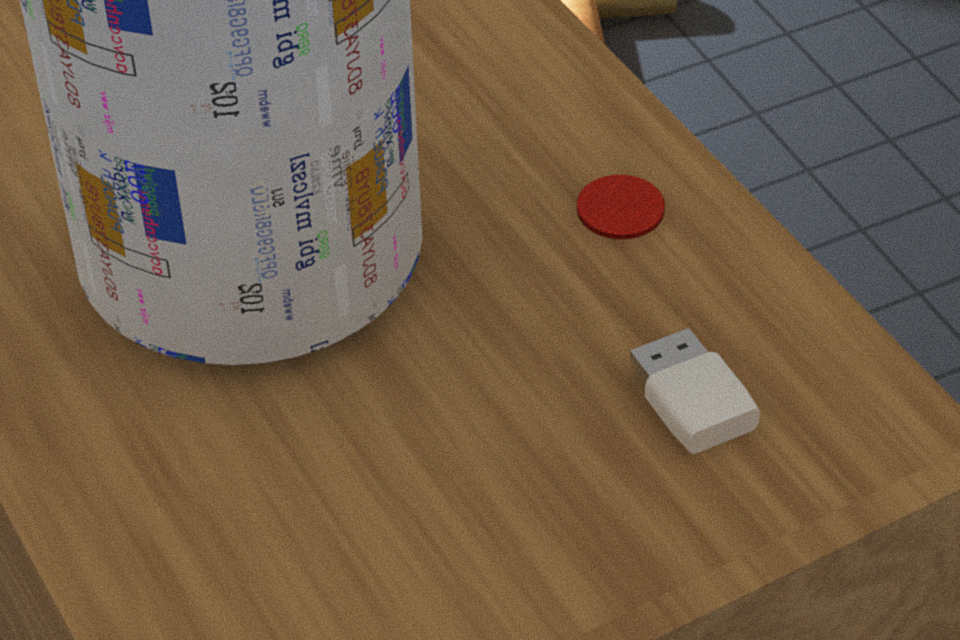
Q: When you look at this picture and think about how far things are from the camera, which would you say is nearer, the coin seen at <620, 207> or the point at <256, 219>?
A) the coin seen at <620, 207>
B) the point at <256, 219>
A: B
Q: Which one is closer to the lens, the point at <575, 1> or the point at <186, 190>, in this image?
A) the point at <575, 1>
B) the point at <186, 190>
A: B
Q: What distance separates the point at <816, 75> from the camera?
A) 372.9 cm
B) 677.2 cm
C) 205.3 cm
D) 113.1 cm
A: D
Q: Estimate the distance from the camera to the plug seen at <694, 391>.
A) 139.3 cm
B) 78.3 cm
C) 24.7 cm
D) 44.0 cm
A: D
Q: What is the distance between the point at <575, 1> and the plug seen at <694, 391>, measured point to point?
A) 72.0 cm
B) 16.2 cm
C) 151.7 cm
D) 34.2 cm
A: A
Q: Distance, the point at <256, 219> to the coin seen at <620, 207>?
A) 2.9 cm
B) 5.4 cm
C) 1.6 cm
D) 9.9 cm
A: D
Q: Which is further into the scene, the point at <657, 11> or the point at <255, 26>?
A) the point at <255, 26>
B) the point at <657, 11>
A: B
